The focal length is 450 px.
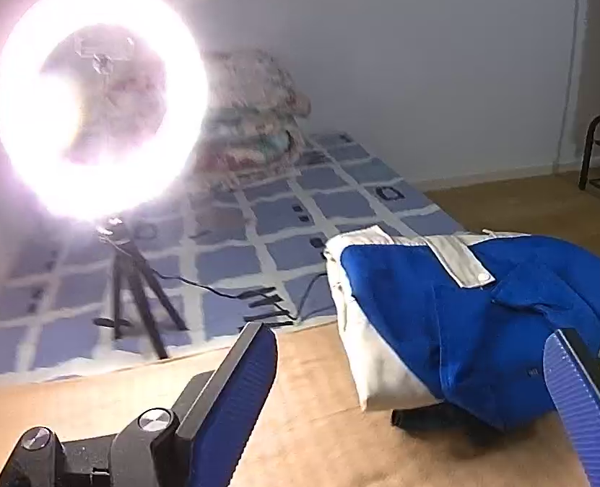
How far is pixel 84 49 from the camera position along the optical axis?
1.444 feet

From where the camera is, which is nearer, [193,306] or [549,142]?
[193,306]

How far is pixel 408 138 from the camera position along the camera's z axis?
169.9 cm

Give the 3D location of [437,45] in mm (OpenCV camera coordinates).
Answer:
(507, -767, 1540)

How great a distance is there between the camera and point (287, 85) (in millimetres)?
1028

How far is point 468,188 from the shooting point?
1.814 m

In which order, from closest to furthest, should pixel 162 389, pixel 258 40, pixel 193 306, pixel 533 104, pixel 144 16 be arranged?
pixel 144 16 < pixel 162 389 < pixel 193 306 < pixel 258 40 < pixel 533 104

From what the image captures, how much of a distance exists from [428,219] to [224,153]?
52.1 centimetres

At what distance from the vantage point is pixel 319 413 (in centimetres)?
48.1

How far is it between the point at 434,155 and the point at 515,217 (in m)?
0.431

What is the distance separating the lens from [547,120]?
180.7 cm

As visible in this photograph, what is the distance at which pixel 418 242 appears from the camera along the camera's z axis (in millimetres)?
573

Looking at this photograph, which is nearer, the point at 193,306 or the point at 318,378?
the point at 318,378

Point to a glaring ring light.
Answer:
(102, 97)

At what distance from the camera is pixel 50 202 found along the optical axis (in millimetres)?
491

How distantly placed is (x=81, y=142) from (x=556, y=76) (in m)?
1.987

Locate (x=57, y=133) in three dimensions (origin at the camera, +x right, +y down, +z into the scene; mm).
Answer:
(-301, -123, 471)

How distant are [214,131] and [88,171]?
1.902 feet
